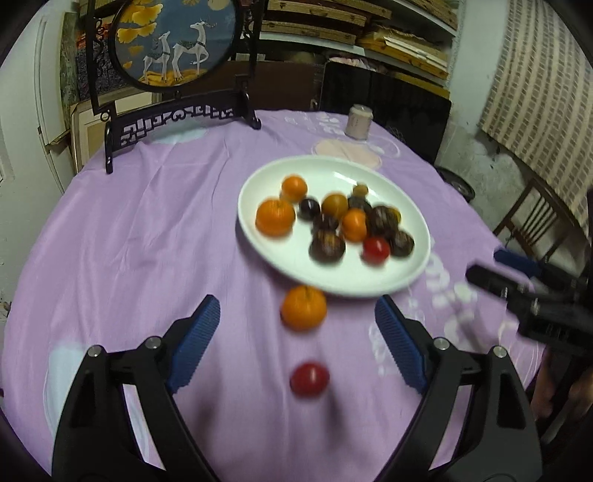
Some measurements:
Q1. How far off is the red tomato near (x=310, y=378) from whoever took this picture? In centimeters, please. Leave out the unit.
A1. 14.6

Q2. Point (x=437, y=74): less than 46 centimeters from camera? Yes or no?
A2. no

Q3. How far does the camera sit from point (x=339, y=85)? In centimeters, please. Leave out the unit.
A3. 101.7

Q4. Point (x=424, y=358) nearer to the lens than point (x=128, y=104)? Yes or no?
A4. yes

